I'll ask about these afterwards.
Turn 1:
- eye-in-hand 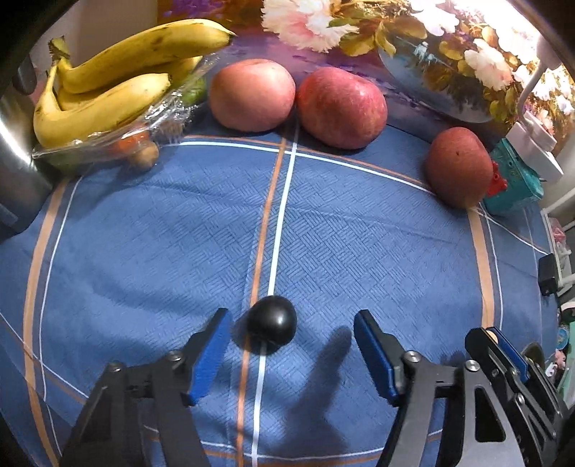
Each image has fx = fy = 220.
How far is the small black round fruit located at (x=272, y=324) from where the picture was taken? That's 10.7 centimetres.
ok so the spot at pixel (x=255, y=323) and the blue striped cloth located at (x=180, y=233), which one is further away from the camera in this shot The blue striped cloth located at (x=180, y=233) is further.
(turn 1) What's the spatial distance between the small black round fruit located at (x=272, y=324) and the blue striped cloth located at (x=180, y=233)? Estimated: 8.5 centimetres.
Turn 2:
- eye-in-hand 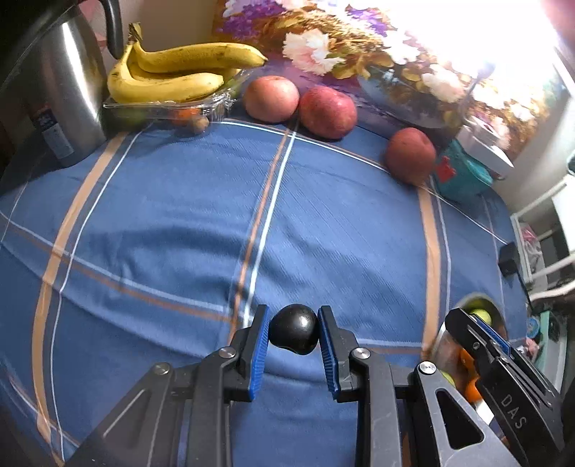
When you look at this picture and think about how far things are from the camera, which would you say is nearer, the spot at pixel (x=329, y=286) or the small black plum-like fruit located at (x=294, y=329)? The nearer one is the small black plum-like fruit located at (x=294, y=329).
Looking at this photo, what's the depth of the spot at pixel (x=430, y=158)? I'd estimate 23.1 centimetres.
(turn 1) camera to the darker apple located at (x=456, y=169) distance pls Roughly 14.2 centimetres.
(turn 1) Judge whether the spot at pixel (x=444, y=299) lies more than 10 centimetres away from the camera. Yes
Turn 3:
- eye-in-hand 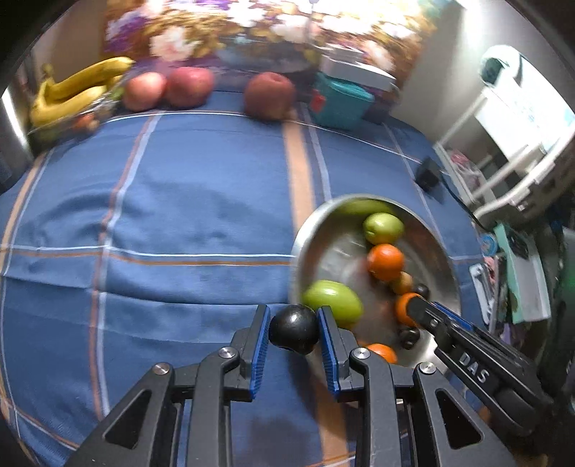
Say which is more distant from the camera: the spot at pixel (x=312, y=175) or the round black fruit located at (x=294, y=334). the spot at pixel (x=312, y=175)
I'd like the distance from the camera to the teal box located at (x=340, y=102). Estimated at 28.0 centimetres.
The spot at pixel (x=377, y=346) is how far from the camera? Maybe 18.1 centimetres.
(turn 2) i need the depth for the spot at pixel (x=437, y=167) About 29.6 centimetres from the camera.
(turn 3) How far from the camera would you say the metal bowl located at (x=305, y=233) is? Maybe 19.2 centimetres.
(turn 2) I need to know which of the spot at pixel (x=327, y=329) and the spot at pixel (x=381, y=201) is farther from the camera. The spot at pixel (x=381, y=201), I'd say.
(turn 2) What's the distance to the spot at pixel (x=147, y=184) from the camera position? 19.2 centimetres from the camera.
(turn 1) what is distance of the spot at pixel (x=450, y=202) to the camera 17.2 centimetres from the camera.
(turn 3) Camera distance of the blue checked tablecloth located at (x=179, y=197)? The blue checked tablecloth located at (x=179, y=197) sits about 20.2 centimetres away.
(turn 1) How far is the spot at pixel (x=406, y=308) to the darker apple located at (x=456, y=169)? I get 12.9 centimetres.
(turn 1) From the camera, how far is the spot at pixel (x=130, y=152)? Close to 11.9 centimetres.
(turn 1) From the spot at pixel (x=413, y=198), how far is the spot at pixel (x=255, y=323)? Somewhere around 16.4 centimetres.
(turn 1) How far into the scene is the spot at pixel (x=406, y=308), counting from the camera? I'd say 13.7 centimetres.
